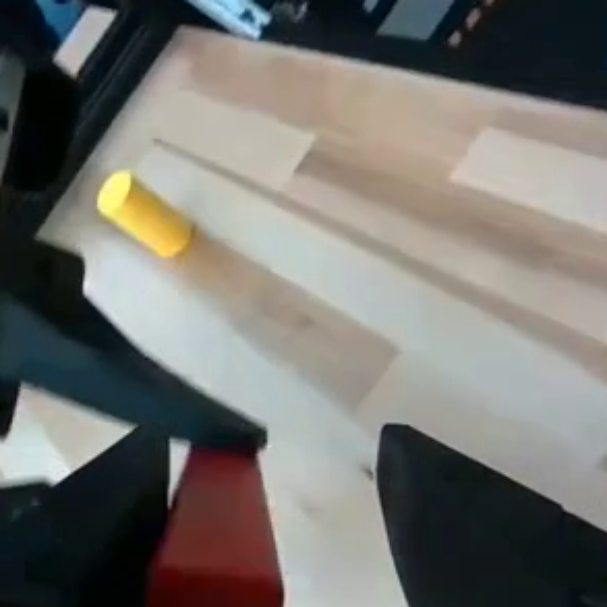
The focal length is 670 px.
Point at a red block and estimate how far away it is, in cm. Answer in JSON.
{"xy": [214, 587], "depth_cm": 6.7}
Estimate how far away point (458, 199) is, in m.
0.335
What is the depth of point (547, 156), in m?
0.314
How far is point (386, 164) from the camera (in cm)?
37.4
